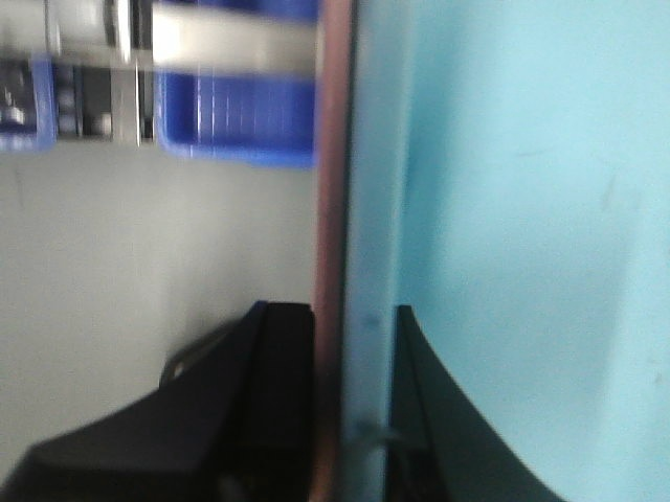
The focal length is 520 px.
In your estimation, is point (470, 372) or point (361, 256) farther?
point (470, 372)

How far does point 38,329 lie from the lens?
95.1cm

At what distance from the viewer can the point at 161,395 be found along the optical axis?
7.9cm

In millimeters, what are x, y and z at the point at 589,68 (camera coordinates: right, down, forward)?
(93, -55, 180)

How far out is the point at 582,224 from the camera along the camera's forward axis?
0.613ft

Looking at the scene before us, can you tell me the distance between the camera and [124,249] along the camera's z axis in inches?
39.39

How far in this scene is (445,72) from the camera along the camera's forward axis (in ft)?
0.606

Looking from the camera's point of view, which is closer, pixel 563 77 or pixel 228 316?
pixel 563 77

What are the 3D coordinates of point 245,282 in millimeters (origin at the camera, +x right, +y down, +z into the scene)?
(-161, 115, 1086)

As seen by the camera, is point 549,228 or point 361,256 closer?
point 361,256

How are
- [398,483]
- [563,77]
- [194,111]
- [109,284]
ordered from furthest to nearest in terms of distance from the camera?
1. [109,284]
2. [194,111]
3. [563,77]
4. [398,483]

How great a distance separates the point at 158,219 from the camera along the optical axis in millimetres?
1009

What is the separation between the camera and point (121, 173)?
0.976 meters

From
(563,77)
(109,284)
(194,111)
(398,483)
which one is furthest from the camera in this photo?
(109,284)

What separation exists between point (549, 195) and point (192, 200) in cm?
90.4

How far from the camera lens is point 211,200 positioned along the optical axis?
1016 mm

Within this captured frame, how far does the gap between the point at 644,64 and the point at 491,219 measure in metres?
0.087

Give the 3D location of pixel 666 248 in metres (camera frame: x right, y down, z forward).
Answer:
(0.130, 0.008, 0.196)

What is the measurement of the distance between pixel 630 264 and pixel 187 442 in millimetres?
194

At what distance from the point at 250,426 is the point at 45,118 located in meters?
0.650

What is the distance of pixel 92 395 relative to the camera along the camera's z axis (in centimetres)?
93.1

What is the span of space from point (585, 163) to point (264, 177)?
0.912m

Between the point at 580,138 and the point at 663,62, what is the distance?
0.046 meters
